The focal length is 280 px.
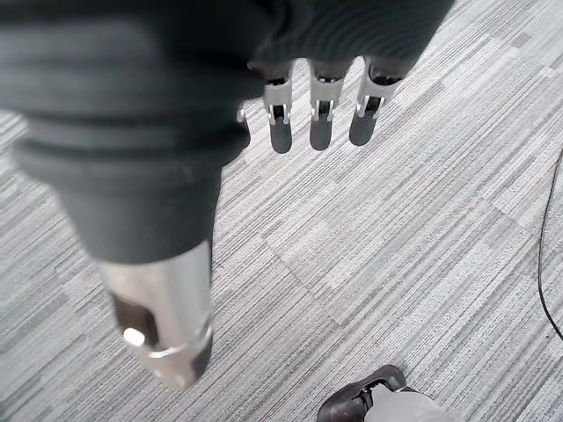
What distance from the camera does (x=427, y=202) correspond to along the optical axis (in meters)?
0.587

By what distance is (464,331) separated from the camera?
0.512 meters

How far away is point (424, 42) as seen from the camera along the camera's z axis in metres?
0.082

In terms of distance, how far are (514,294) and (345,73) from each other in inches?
24.21

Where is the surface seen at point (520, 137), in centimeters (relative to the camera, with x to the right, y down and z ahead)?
(56.2, -19.5, 61.8)

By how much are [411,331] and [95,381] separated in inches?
23.67

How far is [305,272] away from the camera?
22.07 inches

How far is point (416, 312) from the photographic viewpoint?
1.728 ft

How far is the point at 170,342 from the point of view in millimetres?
79

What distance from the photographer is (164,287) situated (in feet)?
0.232

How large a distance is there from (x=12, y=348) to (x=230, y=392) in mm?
452

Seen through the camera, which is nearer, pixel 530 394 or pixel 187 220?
pixel 187 220

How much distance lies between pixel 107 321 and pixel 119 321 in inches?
22.88

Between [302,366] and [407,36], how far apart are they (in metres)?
0.539

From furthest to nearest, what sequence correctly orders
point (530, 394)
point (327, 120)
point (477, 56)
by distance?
1. point (477, 56)
2. point (530, 394)
3. point (327, 120)

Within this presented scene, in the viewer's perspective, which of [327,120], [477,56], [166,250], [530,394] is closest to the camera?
[166,250]

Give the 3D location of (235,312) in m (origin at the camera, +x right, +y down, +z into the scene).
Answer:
(-0.065, 0.173, 0.547)

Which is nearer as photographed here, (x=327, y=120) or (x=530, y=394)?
(x=327, y=120)

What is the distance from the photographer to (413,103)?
660mm

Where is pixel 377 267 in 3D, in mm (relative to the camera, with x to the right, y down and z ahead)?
(218, 86, 555)

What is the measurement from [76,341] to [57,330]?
0.050 m

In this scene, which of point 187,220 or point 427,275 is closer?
point 187,220

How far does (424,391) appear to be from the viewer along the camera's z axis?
485mm
